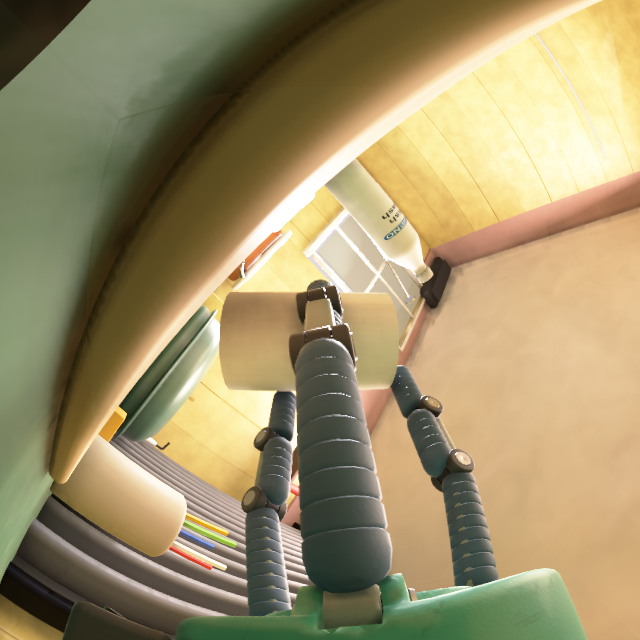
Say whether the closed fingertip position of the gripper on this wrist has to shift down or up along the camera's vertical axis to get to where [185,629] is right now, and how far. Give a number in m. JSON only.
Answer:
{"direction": "down", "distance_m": 0.030}

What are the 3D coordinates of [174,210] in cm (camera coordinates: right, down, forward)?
(-1.7, -1.3, 3.1)

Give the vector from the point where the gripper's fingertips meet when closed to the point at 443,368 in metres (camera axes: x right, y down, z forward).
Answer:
(0.989, 0.363, 2.072)

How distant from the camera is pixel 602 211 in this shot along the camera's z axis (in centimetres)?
167.0

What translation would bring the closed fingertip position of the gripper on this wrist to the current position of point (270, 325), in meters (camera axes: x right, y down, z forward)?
(-0.037, -0.026, -0.013)

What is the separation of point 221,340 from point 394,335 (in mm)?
96

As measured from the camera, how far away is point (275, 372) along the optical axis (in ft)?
0.532

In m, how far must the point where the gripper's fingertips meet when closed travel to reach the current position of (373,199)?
0.389

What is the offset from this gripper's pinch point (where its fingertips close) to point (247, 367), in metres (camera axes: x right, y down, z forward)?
(-0.050, -0.003, -0.013)

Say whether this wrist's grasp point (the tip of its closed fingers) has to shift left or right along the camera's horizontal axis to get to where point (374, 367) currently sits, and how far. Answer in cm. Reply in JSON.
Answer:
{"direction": "right", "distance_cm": 2.1}

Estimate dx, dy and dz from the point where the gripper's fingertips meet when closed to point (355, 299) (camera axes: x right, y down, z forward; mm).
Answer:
(11, -41, 2)

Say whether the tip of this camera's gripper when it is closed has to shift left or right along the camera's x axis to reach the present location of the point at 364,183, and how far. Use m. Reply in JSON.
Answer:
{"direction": "right", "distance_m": 0.066}

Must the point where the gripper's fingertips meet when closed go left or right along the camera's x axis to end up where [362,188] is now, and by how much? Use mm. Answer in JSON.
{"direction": "right", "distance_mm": 62}

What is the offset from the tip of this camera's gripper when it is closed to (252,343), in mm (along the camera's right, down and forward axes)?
(-46, -16, -16)

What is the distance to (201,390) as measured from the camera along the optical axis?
5.432 feet

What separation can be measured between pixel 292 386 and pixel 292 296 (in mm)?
53

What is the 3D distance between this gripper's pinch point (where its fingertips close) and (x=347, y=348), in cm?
9.5

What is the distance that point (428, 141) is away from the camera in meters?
2.266

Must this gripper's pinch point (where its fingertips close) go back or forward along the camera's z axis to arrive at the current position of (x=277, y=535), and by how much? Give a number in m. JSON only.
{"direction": "back", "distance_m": 0.071}
